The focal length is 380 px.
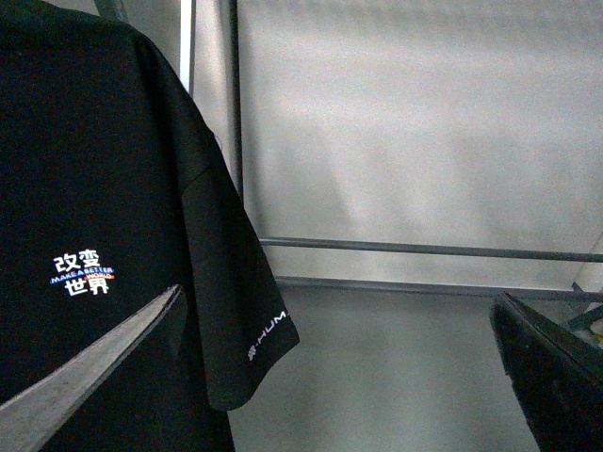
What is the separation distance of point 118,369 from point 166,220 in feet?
0.907

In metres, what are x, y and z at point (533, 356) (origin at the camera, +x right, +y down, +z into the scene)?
(0.051, 0.027, 0.082)

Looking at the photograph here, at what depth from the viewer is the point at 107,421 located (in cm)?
6.7

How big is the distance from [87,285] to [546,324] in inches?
14.80

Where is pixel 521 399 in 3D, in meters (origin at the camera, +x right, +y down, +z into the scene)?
(0.051, 0.039, 0.087)

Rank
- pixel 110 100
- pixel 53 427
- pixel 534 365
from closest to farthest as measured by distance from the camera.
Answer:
pixel 53 427 < pixel 534 365 < pixel 110 100

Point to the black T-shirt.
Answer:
[105,217]

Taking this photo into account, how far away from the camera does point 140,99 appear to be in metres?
0.297

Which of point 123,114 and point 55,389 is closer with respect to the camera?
point 55,389

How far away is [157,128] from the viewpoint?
311 millimetres

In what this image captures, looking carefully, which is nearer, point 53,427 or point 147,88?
point 53,427

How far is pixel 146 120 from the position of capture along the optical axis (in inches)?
11.88

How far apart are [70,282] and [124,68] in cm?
20.3

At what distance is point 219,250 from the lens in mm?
324

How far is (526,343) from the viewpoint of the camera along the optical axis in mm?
84

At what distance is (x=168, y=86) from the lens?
0.305m

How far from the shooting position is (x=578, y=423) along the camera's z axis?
71 millimetres

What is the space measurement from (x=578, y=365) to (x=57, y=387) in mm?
94
